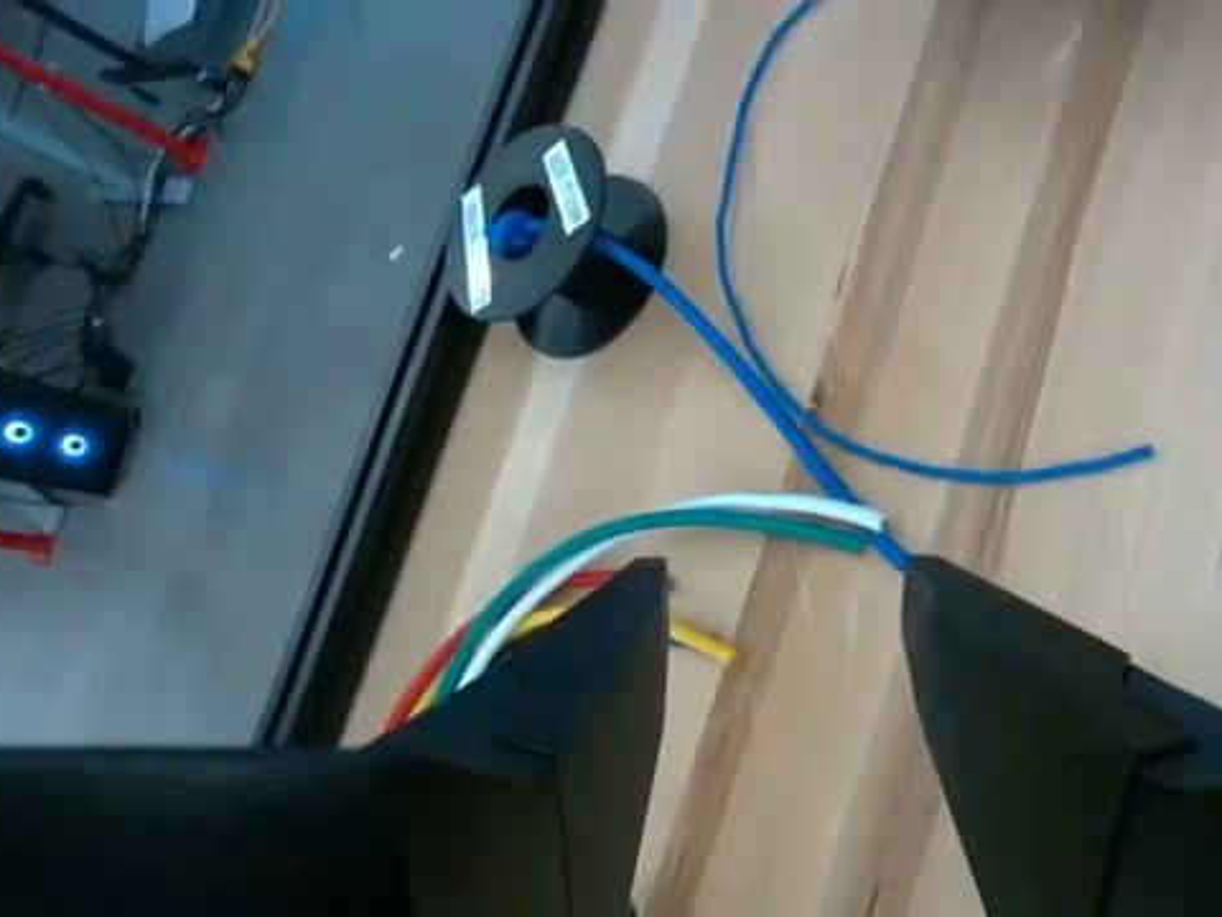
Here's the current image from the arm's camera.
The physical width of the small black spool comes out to 2.8 inches.
